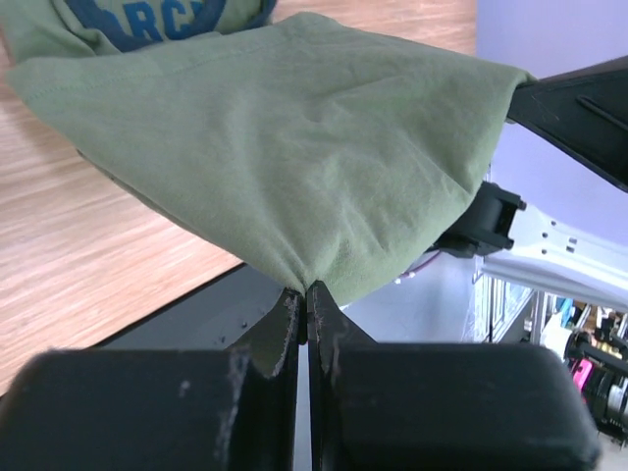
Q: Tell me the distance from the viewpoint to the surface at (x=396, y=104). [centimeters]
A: 21.4
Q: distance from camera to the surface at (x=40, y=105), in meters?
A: 0.207
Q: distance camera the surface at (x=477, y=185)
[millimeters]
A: 208
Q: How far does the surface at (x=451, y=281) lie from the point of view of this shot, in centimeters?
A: 72.3
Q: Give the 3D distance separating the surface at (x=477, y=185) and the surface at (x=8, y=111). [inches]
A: 10.7
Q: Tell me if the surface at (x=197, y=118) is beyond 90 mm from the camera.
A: yes
